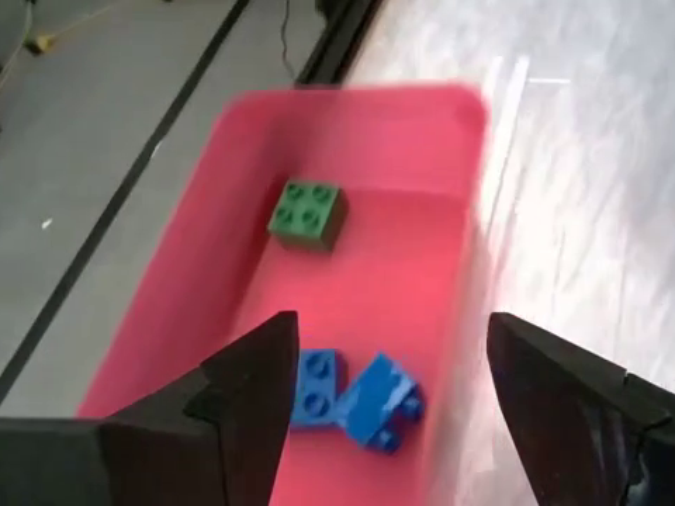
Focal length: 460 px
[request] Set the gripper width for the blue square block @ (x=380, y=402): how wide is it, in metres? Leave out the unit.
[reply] 0.031
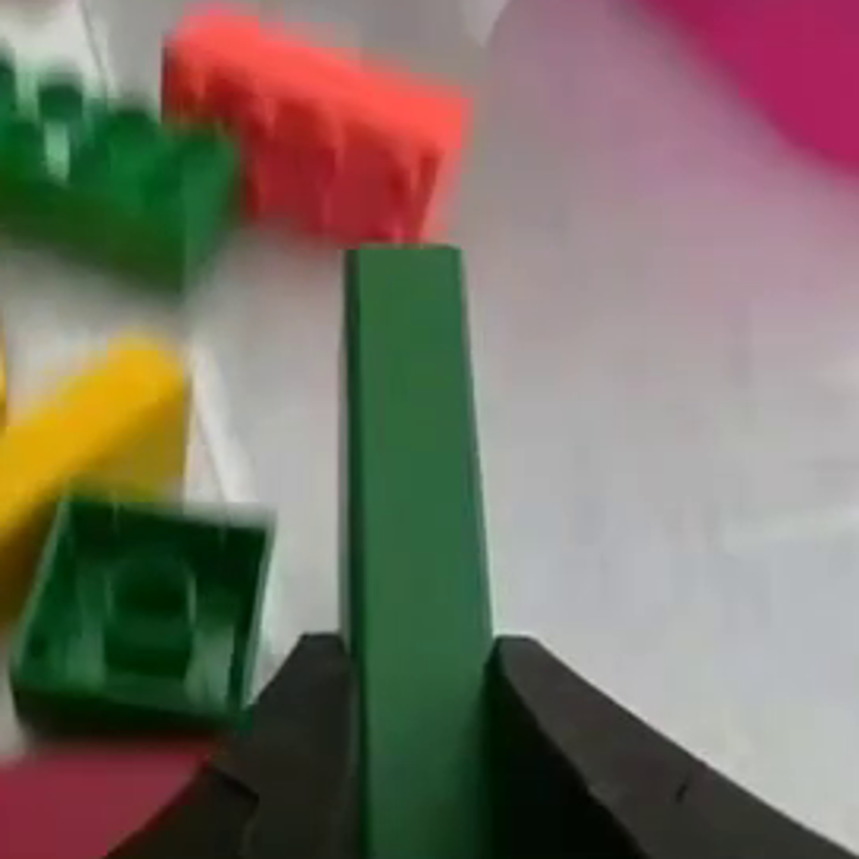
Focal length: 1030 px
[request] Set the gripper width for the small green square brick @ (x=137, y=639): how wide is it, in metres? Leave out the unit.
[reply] 0.032
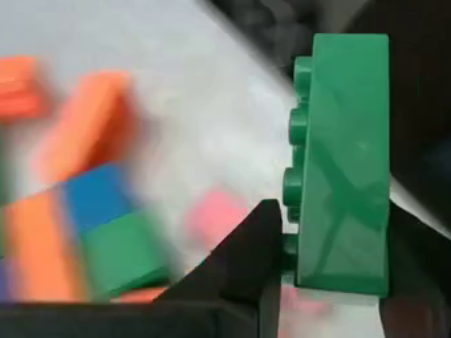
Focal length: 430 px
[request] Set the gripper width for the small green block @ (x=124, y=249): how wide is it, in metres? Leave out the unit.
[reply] 0.031
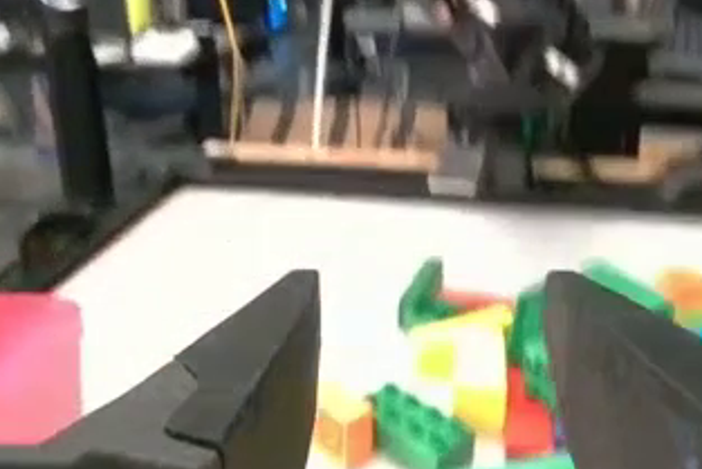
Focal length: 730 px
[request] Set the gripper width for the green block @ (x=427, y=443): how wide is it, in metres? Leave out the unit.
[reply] 0.032
